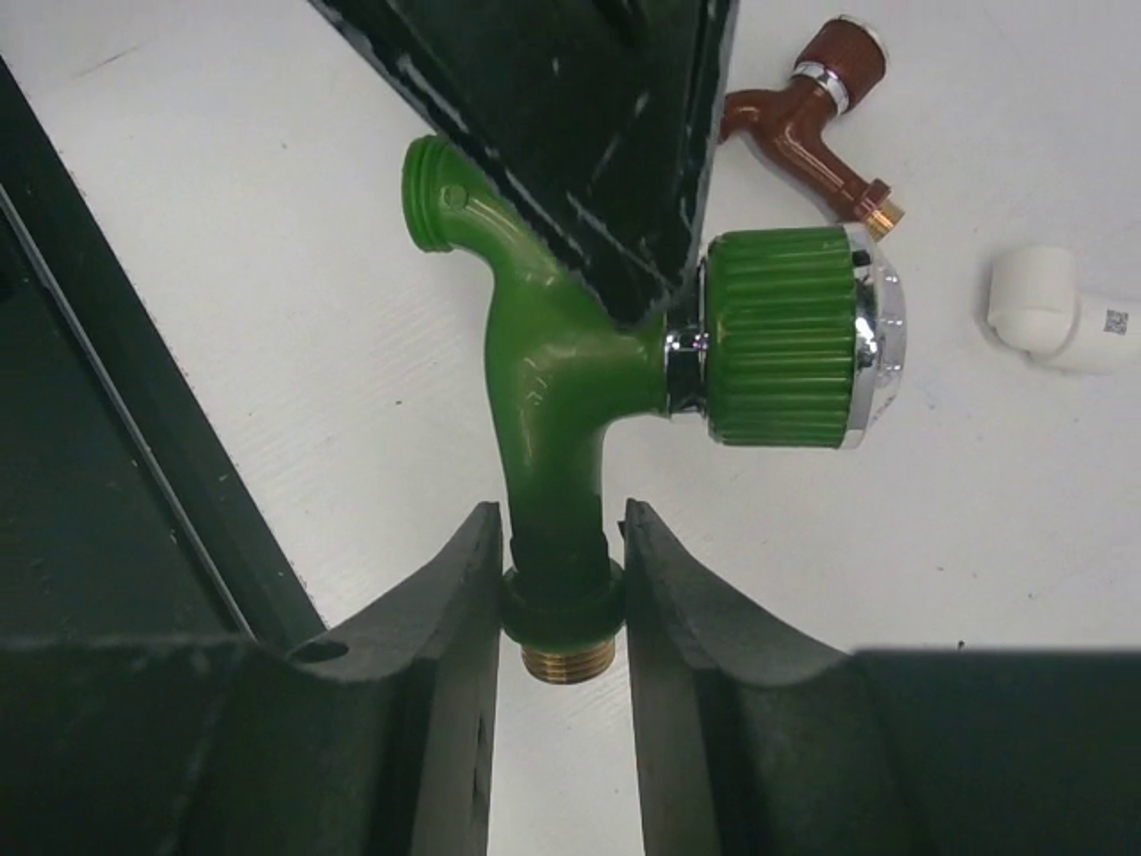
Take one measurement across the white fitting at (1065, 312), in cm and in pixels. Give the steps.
Real size ≈ 5.1 cm
Endpoints: (1060, 368), (1072, 256)
Size in pixels = √((1072 − 1060)² + (368 − 256)²) = 113 px
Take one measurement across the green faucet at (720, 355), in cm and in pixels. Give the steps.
Real size ≈ 6.7 cm
Endpoints: (492, 411), (901, 312)
Size in pixels = √((901 − 492)² + (411 − 312)²) = 421 px
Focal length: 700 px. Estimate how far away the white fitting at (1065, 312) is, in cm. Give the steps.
Depth = focal length × real size ÷ size in pixels = 700 × 5.1 ÷ 113 = 31.6 cm
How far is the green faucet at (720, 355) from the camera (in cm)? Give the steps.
Depth = focal length × real size ÷ size in pixels = 700 × 6.7 ÷ 421 = 11.1 cm
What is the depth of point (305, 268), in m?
0.335
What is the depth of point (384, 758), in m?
0.054
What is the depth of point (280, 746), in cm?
3.7
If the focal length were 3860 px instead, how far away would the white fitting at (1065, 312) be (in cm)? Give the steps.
Depth = focal length × real size ÷ size in pixels = 3860 × 5.1 ÷ 113 = 174.2 cm
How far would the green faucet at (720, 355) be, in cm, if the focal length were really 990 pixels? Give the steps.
Depth = focal length × real size ÷ size in pixels = 990 × 6.7 ÷ 421 = 15.8 cm
